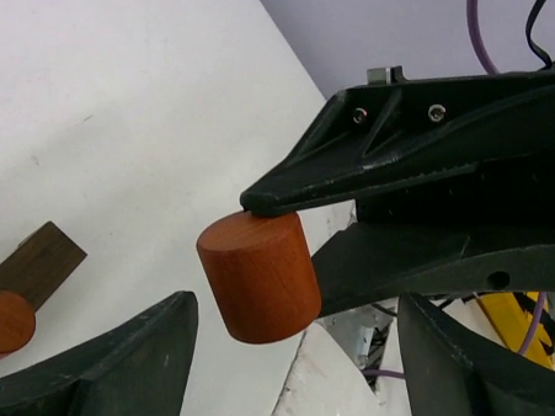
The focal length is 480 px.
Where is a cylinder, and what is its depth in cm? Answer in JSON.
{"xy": [259, 277], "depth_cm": 13.5}
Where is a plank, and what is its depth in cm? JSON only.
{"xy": [21, 270], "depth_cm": 25.8}
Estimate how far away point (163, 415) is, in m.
0.117
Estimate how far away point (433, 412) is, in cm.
10.4
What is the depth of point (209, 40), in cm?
57.0
